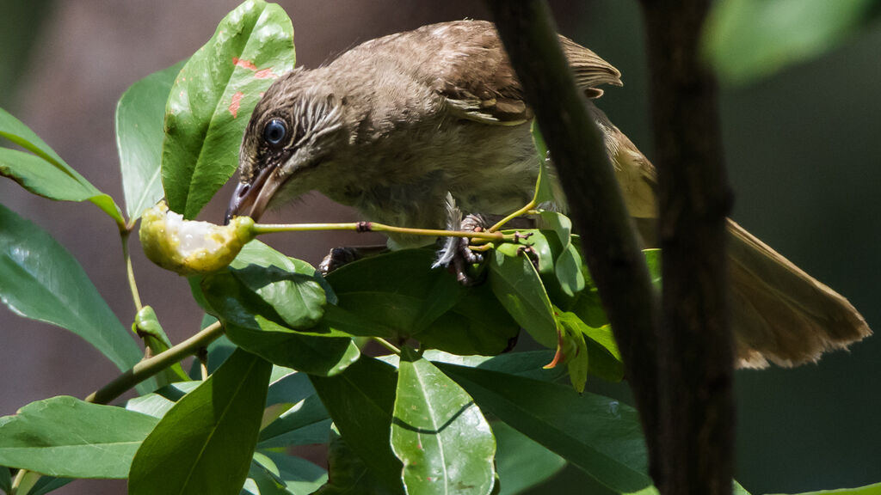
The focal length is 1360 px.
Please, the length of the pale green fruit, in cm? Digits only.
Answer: 3.0
